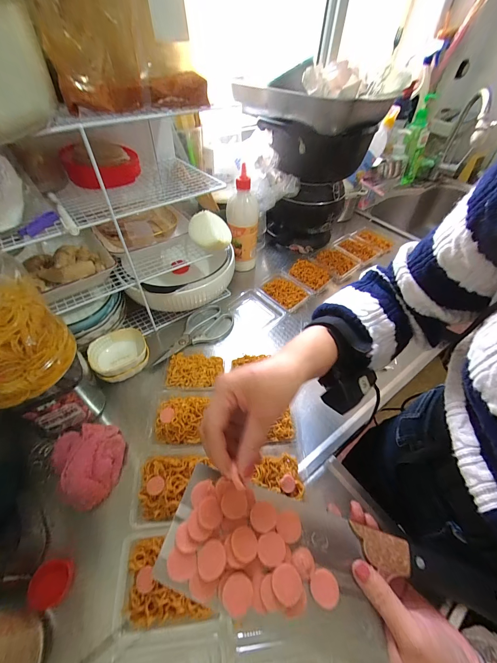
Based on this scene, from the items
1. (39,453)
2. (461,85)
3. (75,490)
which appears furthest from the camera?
(461,85)

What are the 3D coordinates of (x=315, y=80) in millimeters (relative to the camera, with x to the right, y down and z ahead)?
(116, -433, 476)

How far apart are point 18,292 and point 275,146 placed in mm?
551

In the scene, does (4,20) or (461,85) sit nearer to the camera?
(4,20)

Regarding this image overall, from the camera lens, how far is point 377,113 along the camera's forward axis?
1.850 feet

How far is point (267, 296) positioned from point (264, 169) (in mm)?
278

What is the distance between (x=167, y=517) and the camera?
0.352 meters

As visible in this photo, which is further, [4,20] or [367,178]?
[367,178]

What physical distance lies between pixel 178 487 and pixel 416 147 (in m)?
1.291

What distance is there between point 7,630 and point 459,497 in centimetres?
44.5

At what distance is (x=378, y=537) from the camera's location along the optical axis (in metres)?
0.244

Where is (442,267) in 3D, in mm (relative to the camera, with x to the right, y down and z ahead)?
(180, -59, 257)

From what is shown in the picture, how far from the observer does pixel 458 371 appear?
1.007 ft

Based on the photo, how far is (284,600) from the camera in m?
0.201

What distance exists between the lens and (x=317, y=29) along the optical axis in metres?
0.914

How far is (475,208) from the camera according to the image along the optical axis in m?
0.218

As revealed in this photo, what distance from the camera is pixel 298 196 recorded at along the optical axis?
0.672 m

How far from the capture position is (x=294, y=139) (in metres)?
0.558

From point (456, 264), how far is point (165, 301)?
0.429 metres

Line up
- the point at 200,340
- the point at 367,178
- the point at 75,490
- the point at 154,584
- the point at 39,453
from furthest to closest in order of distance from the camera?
the point at 367,178 → the point at 200,340 → the point at 39,453 → the point at 75,490 → the point at 154,584

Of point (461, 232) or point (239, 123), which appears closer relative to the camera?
point (461, 232)

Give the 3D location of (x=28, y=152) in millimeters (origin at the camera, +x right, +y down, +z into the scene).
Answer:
(-317, -258, 399)

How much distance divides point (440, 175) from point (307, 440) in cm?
122.6
